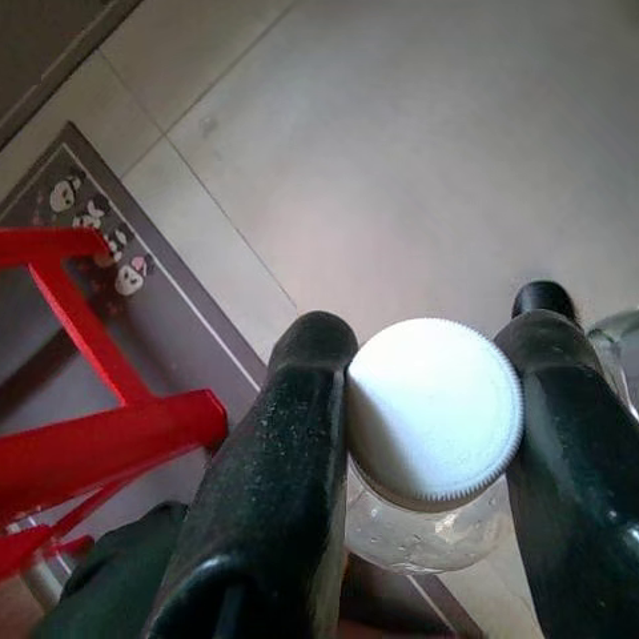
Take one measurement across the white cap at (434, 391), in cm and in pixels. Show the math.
True size: about 2.8 cm
Edge pixels: (434, 320), (434, 510)
Size in the image = 510 - 320 = 190 px
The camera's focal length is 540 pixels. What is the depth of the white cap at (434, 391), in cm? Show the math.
Distance from the camera = focal length * true size / size in the image = 540 * 2.8 / 190 = 8.0 cm
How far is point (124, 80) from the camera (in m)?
0.711
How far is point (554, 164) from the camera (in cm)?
61.0
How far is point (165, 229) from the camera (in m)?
0.710
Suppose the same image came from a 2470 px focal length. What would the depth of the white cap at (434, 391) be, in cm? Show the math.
Distance from the camera = focal length * true size / size in the image = 2470 * 2.8 / 190 = 36.4 cm
